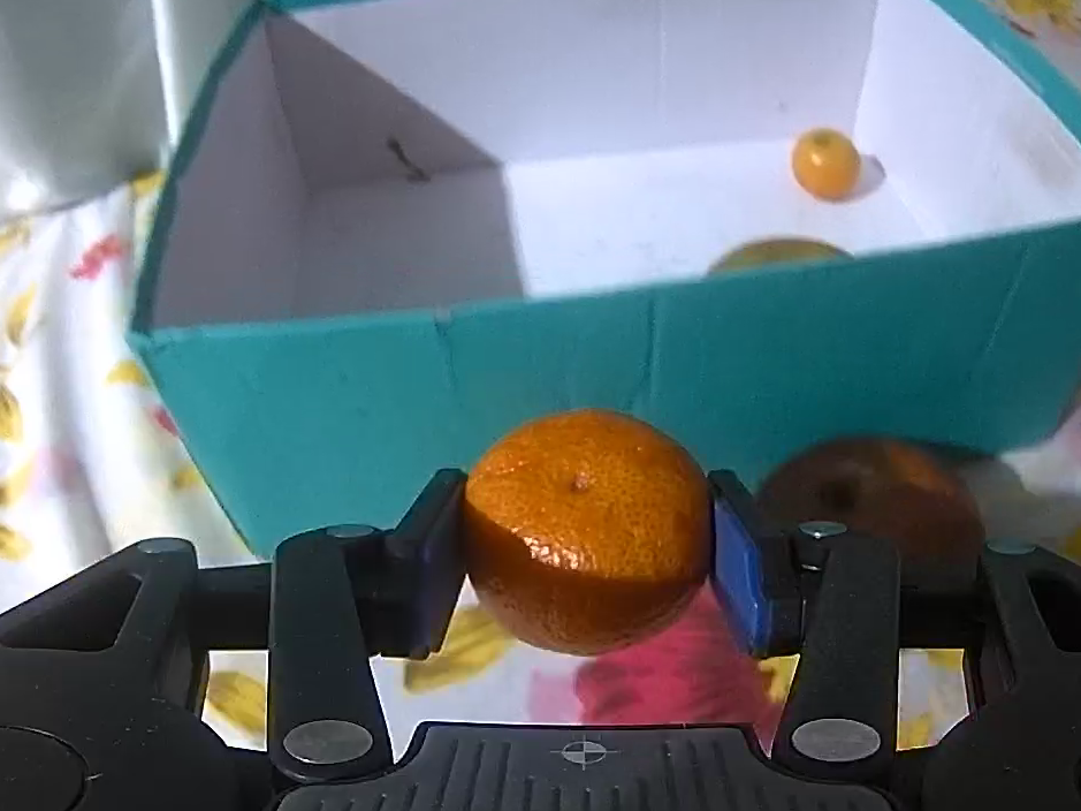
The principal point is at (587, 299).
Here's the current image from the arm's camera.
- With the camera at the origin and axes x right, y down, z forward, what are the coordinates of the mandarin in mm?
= (1, 35, 120)
